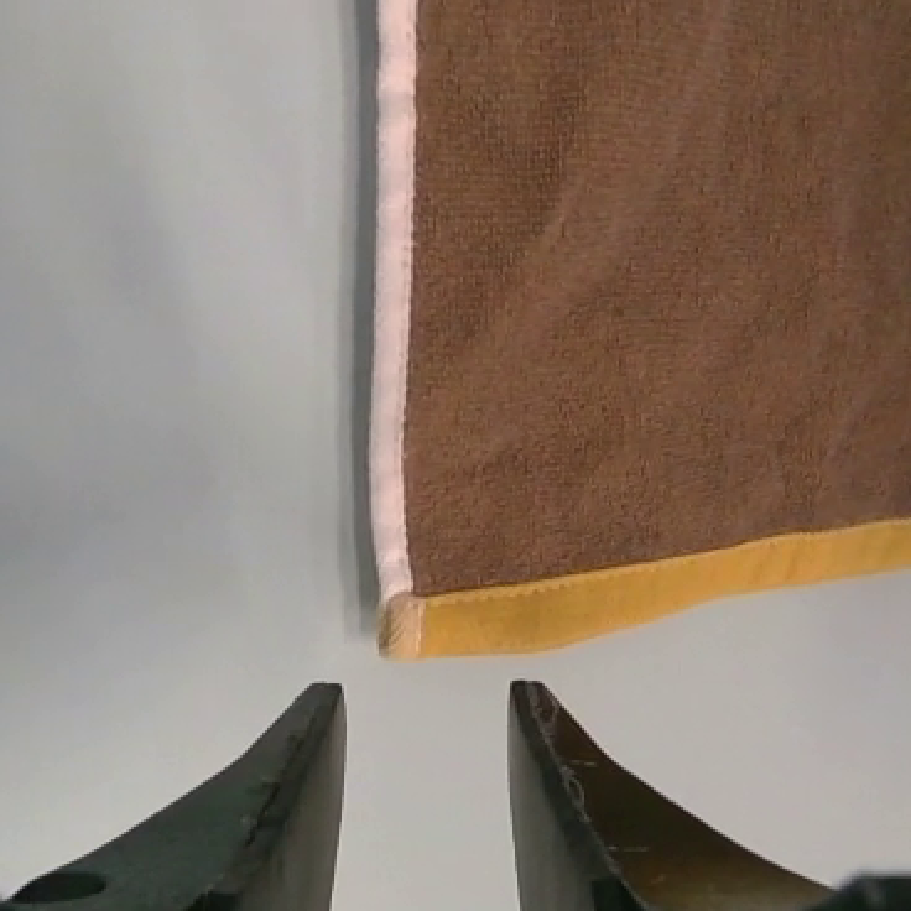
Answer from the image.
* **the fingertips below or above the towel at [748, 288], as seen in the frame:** Below.
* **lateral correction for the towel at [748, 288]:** 0.074 m right.
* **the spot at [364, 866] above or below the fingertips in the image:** Below.
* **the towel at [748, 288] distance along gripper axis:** 0.113 m.
